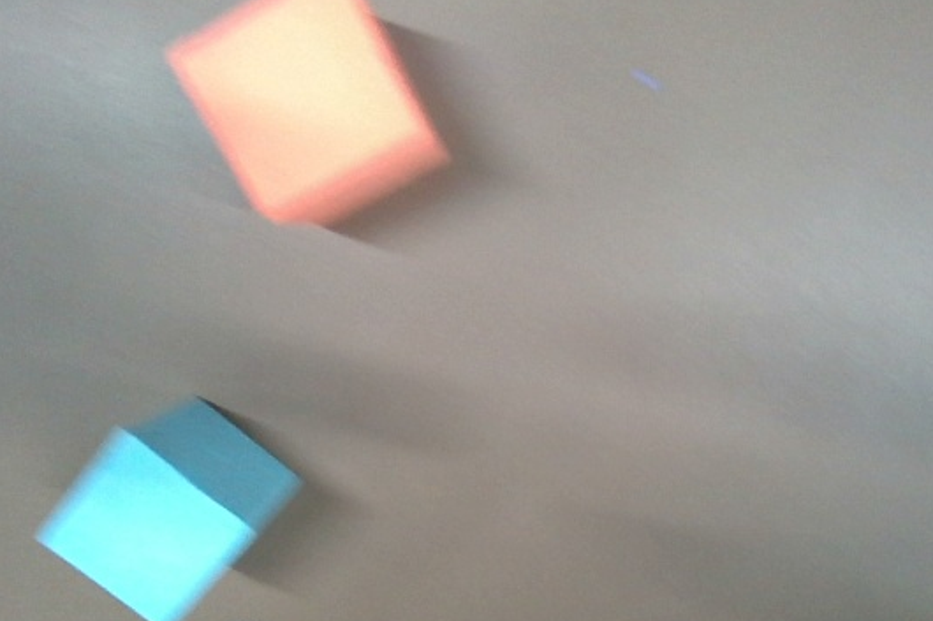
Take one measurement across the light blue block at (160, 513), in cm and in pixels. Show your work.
Physical size ≈ 8.3 cm
Endpoints: (102, 586), (234, 424)
Size in the image = √((234 - 102)² + (586 - 424)²) = 209 px
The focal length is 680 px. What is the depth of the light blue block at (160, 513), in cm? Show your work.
Depth = focal length × physical size / size in the image = 680 × 8.3 / 209 = 27.0 cm
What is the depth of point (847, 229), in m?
0.28
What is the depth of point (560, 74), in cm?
27.1
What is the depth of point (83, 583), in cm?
33.3
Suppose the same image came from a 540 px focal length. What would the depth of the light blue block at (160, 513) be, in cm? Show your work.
Depth = focal length × physical size / size in the image = 540 × 8.3 / 209 = 21.4 cm
